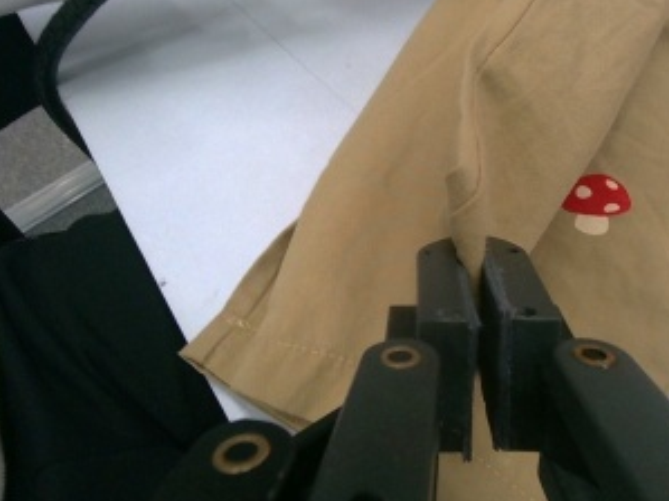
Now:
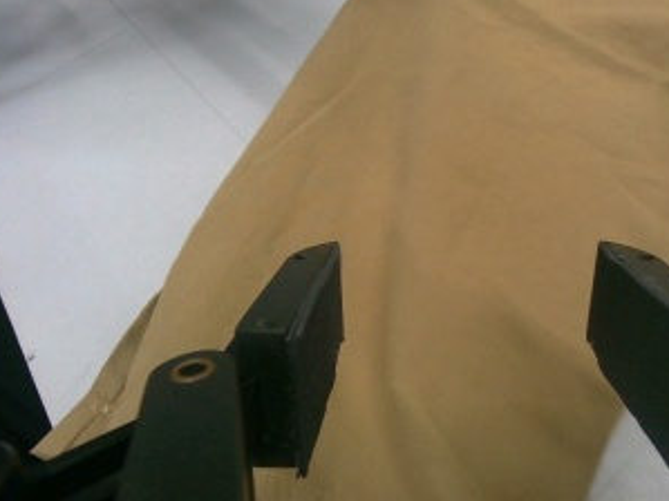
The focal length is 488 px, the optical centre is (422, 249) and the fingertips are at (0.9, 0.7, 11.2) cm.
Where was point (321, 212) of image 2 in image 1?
[432, 150]
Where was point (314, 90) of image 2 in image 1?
[423, 53]
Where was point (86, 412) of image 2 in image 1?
[223, 325]
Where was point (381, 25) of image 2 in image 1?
out of view
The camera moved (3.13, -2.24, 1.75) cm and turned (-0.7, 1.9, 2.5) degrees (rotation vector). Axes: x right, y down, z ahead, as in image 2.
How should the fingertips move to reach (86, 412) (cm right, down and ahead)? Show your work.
Match in image 1: (223, 325)
Lens distortion: small
Without the rotation = (223, 325) rotated by (0.7, -1.9, -2.5) degrees = (208, 329)
Parallax in x = 208 − 86 = 122 px
Pixels from centre = 208 − 422 = -214 px
Depth = (focal length × move right − pixels from centre × move ahead) / parallax = (488 × 3.13 − (-214) × 1.75) / 122 = (1527.44 − (-374.5)) / 122 = 1901.94 / 122 = 15.6 cm
Right of the camera ≈ -10.9 cm
Down from the camera ≈ 5.3 cm
Offset = (right, down, depth) − fingertips = (-10.9, 5.3, 15.6) − (0.9, 0.7, 11.2) = (-11.8, 4.6, 4.4) cm
If I closed now, would that point be between the fingertips? no
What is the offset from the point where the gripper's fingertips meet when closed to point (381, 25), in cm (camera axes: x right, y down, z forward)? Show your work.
Match in image 1: out of view, so can't triangulate
Depth by eye ≈ 22.3 cm
Right of the camera = (x − centre x) × depth / focal length = (381 − 422) × 22.3 / 488 = -1.9 cm
Down from the camera = (y − centre y) × depth / focal length = (25 − 249) × 22.3 / 488 = -10.2 cm
Offset = (right, down, depth) − fingertips = (-1.9, -10.2, 22.3) − (0.9, 0.7, 11.2) = (-2.8, -10.9, 11.1) cm
If I closed now, would that point be between the fingertips? no
